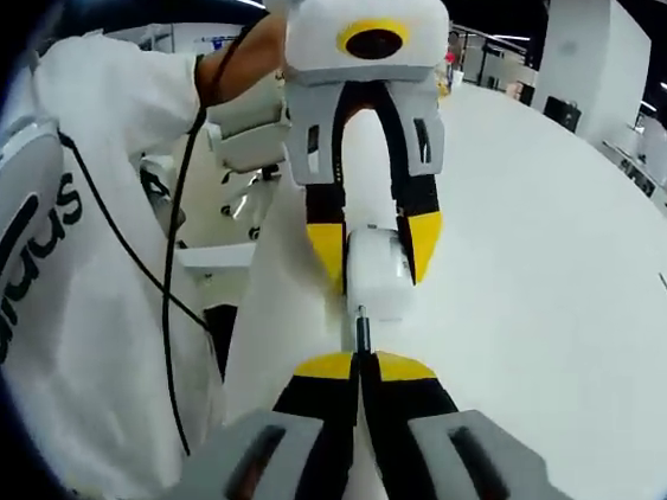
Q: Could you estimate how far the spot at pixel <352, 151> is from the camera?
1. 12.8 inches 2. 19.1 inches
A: 1. 12.8 inches
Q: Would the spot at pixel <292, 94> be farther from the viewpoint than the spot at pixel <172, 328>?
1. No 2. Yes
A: 1. No
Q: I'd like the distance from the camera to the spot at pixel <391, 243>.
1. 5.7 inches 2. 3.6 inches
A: 1. 5.7 inches
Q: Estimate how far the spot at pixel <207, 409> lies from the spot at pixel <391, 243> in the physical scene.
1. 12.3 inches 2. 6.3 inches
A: 1. 12.3 inches
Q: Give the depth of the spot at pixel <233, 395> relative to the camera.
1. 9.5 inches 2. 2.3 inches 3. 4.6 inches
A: 3. 4.6 inches
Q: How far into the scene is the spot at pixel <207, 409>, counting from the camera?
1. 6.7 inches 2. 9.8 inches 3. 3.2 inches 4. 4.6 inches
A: 2. 9.8 inches
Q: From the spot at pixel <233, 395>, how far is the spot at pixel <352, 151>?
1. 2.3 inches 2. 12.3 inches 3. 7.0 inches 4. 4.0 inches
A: 2. 12.3 inches
